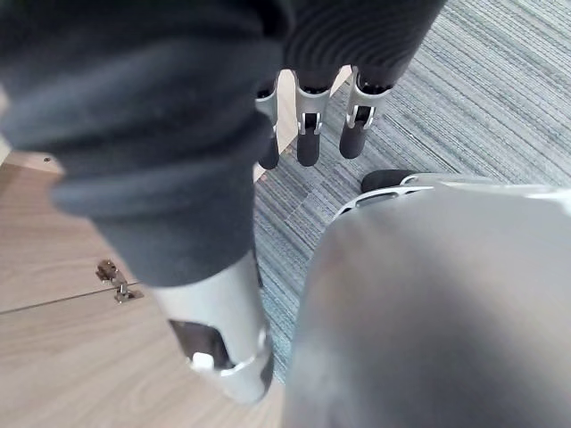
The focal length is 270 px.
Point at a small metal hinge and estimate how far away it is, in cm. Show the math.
Pixel: (114, 275)
Endpoints: (98, 263), (131, 299)
Span in the image = √((131 − 98)² + (299 − 263)²) = 49 px
Actual span ≈ 9.5 cm
Depth = focal length × actual span / span in the image = 270 × 9.5 / 49 = 52.3 cm
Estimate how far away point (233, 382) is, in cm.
7.6
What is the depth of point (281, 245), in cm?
63.2
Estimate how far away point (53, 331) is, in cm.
39.8
